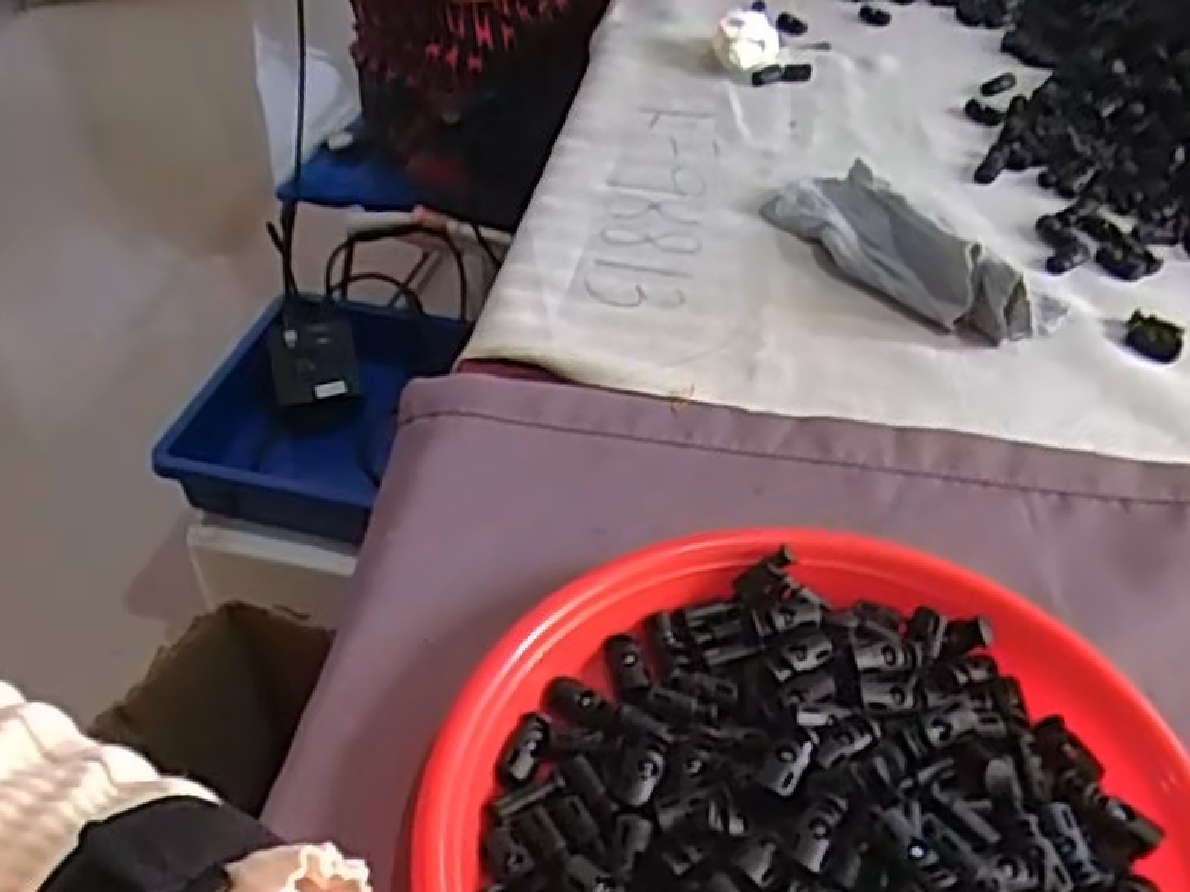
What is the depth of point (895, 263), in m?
0.614
